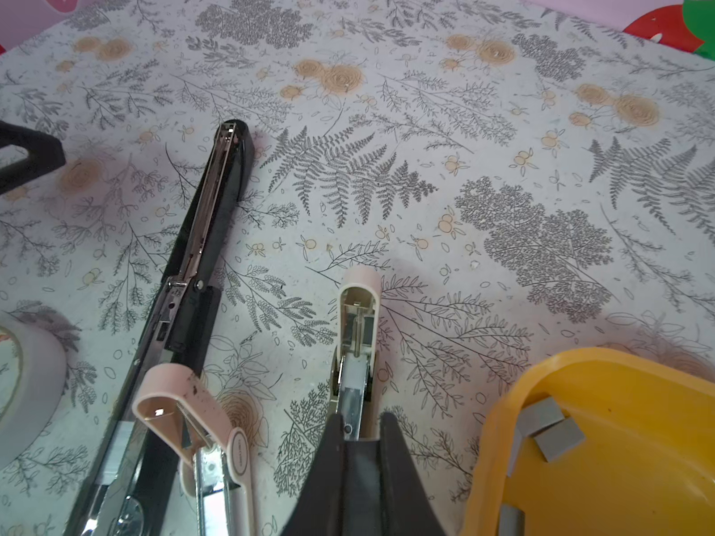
**Question:** I want to know how far the staple strip at (354, 378) is from the camera.
A: 81.9 centimetres
B: 38.0 centimetres
C: 17.7 centimetres
**Answer:** C

**Question:** In terms of depth, which comes first from the camera: the yellow tray at (626, 366) or the point at (158, 341)?
A: the yellow tray at (626, 366)
B: the point at (158, 341)
**Answer:** A

**Question:** The point at (664, 224) is how far from the staple strip at (354, 378)?
A: 48.3 centimetres
B: 87.5 centimetres
C: 26.6 centimetres
D: 158.7 centimetres
**Answer:** C

**Question:** camera-to-point at (302, 229) minus camera-to-point at (535, 342)?
A: 4.5 centimetres
B: 2.3 centimetres
C: 8.7 centimetres
D: 16.8 centimetres
**Answer:** A

